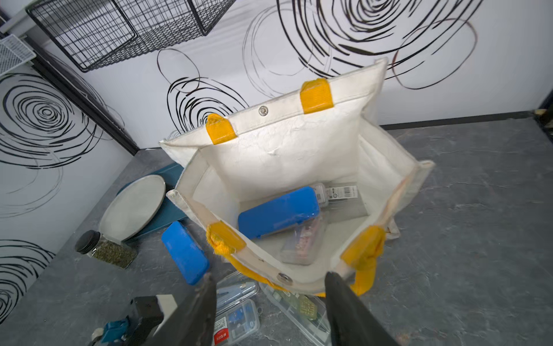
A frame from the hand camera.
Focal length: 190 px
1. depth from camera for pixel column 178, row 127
68.8 cm.
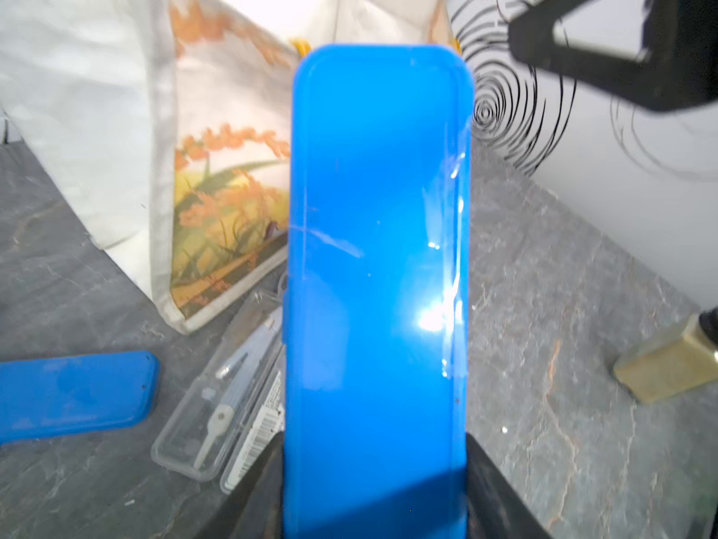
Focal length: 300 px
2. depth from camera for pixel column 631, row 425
27.6 cm.
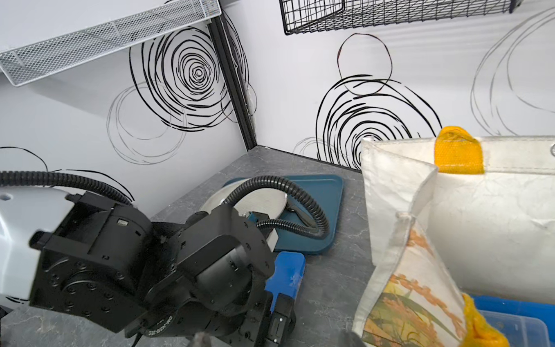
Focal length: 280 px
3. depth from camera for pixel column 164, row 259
22.9 cm.
